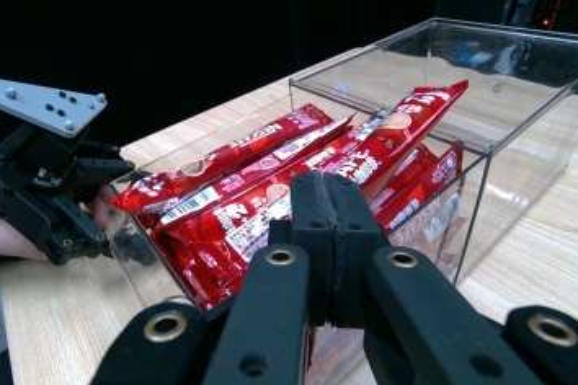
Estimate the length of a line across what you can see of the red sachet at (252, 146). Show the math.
Real size ≈ 14.5 cm
Opposite edges: (117, 208), (326, 114)
Apparent size = √((326 - 117)² + (208 - 114)²) = 229 px
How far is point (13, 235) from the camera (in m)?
0.25
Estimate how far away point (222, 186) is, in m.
0.20
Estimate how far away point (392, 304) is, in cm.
6.3
